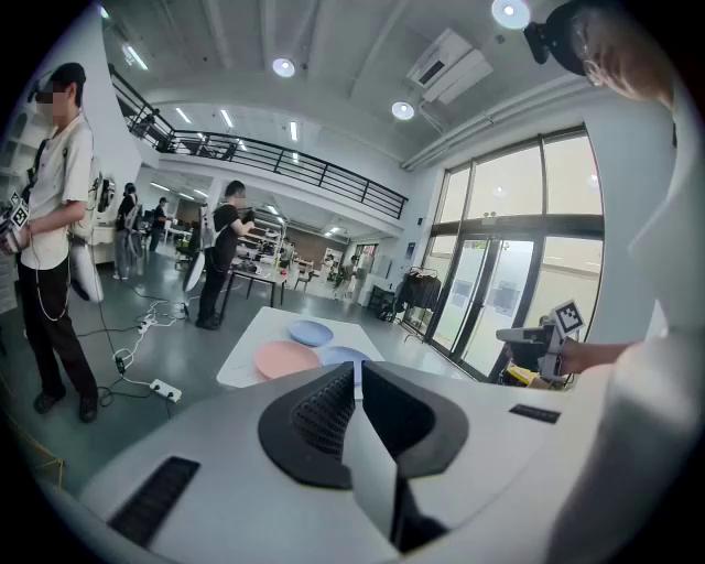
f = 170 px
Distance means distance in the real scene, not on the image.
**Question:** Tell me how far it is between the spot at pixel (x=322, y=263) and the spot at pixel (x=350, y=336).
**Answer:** 5.74 m.

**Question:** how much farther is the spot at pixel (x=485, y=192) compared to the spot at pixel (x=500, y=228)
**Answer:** 0.40 m.

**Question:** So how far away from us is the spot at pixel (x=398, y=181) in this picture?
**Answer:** 4.81 m.

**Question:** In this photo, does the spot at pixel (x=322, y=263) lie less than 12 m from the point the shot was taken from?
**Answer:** Yes.

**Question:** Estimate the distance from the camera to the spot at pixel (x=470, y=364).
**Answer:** 2.36 m.

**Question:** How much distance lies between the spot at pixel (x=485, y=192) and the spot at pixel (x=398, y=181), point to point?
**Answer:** 2.80 m.

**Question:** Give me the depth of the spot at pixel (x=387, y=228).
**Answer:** 4.79 m.

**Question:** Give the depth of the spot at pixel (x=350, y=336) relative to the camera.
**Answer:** 1.02 m.

